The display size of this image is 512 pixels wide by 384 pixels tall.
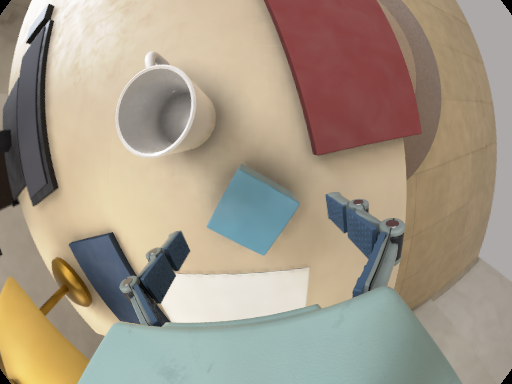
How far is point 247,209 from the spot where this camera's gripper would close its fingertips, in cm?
4.1

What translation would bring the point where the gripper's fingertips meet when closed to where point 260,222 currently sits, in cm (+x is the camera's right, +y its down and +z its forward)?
(0.7, 0.4, 4.3)

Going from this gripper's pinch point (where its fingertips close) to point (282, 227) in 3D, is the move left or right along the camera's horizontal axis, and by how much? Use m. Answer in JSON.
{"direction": "right", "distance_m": 0.032}

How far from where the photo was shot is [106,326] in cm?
37.4

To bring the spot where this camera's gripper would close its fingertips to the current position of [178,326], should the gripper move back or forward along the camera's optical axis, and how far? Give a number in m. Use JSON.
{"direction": "back", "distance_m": 0.121}

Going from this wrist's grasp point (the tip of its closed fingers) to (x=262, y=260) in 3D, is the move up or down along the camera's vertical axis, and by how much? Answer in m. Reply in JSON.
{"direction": "down", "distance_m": 0.077}

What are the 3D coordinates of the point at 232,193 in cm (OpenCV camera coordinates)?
(-2.5, 0.2, 20.1)

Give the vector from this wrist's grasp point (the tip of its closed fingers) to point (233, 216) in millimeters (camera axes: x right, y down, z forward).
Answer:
(-23, -3, 41)

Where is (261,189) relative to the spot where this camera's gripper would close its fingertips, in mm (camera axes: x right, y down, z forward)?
(8, -33, 33)

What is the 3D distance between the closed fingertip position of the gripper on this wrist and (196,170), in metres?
0.125

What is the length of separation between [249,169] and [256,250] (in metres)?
0.099

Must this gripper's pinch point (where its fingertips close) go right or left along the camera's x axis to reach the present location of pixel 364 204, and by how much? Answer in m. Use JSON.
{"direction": "right", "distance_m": 0.079}

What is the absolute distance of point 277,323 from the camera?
0.125 ft

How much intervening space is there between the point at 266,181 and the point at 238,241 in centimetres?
7.8

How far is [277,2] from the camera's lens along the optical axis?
162 millimetres

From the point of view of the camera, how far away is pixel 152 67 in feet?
0.402

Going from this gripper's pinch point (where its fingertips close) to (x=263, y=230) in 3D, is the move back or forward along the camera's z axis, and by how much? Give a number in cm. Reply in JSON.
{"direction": "forward", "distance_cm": 4.6}

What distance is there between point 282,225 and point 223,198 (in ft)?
0.242

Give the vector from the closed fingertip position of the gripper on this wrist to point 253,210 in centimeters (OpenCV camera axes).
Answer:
(-0.1, -1.0, 3.9)

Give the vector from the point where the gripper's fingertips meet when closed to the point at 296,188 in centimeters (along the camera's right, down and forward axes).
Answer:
(5.7, -3.6, 8.5)
